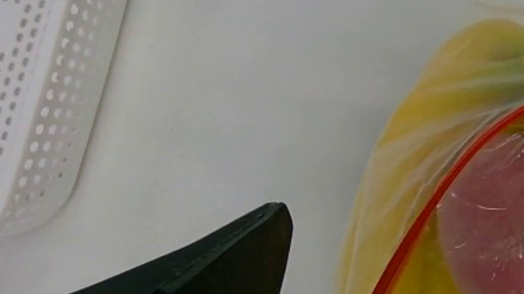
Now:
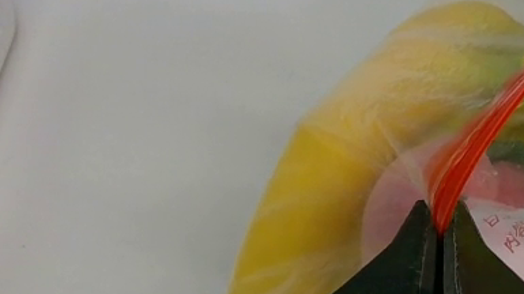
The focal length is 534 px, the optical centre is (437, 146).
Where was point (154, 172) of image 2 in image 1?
[283, 58]
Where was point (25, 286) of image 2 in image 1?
[174, 166]
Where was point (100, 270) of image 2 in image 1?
[237, 155]
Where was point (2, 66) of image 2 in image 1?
out of view
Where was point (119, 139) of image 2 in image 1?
[248, 22]
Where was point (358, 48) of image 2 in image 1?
out of view
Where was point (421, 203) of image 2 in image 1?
moved
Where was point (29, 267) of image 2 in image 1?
[176, 148]
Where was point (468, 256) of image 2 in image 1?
on the gripper
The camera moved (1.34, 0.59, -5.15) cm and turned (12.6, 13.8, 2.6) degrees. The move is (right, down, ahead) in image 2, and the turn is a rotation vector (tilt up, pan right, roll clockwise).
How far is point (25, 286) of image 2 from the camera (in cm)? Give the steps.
In image 1: (174, 166)
Lens distortion: too large to triangulate
Depth ≈ 37.7 cm
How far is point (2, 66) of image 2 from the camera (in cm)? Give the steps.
In image 1: out of view, so can't triangulate
Depth ≈ 41.7 cm
